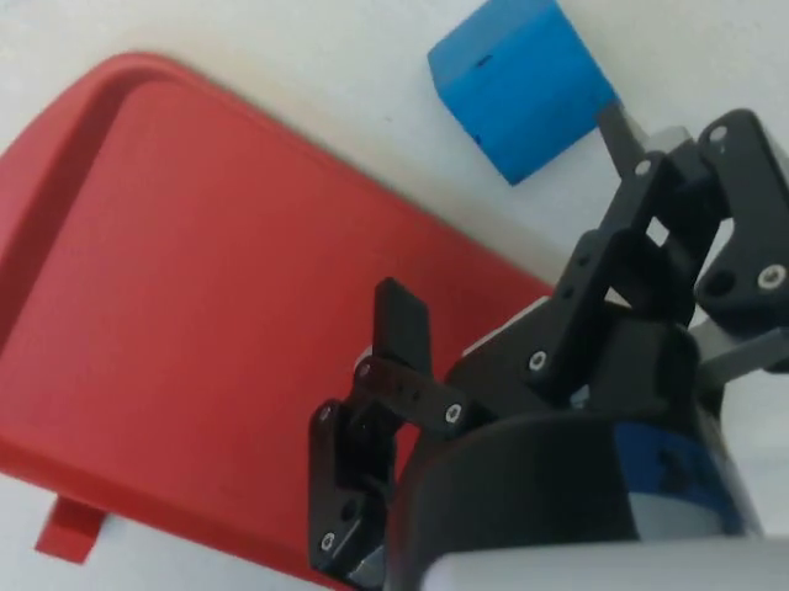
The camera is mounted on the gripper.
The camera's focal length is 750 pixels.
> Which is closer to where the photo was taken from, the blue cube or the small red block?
blue cube
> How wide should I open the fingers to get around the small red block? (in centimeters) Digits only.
2.9
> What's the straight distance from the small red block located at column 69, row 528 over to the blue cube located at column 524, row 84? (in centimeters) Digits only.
34.3
